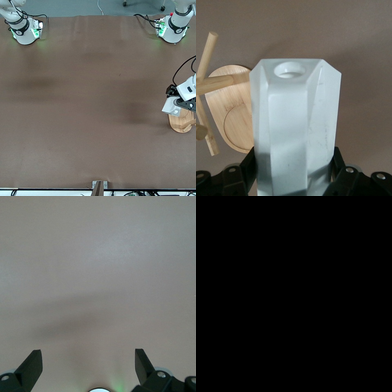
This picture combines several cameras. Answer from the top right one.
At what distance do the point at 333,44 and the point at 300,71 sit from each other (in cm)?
29.4

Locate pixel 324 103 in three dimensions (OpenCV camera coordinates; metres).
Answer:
(0.021, 0.004, 0.106)

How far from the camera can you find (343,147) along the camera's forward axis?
0.416 meters

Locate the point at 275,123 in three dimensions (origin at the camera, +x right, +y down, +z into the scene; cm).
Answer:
(-1.0, 1.4, 9.0)

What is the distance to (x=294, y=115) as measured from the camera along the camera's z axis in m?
0.089

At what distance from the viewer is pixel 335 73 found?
113mm

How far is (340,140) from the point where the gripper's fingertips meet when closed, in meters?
0.280

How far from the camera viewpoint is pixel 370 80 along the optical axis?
38.3 cm

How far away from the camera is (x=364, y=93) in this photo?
0.389m

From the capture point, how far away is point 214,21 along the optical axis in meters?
0.351

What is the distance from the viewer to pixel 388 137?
1.359 feet

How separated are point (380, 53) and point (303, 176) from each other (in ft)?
1.235

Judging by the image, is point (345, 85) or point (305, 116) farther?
point (345, 85)

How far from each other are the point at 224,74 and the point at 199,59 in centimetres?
6.4

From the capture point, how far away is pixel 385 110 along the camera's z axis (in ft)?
1.309

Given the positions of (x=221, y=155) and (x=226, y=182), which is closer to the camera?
(x=226, y=182)

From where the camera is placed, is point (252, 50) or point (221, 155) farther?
point (221, 155)

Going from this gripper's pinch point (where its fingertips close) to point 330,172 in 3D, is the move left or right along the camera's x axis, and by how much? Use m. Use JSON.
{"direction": "right", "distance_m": 0.029}

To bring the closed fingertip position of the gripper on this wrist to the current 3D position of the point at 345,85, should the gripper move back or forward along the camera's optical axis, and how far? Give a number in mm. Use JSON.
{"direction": "forward", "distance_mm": 221}

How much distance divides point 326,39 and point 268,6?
0.477 feet

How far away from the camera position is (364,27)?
0.360 meters

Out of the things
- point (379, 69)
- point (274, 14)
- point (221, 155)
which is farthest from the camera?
point (221, 155)

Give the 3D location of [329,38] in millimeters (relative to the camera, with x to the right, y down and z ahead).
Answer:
(82, -138, 363)

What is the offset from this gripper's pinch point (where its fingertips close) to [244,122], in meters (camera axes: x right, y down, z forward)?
(-0.121, -0.005, 0.223)

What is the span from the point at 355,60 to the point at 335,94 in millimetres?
298

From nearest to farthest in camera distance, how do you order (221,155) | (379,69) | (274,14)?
1. (274,14)
2. (379,69)
3. (221,155)
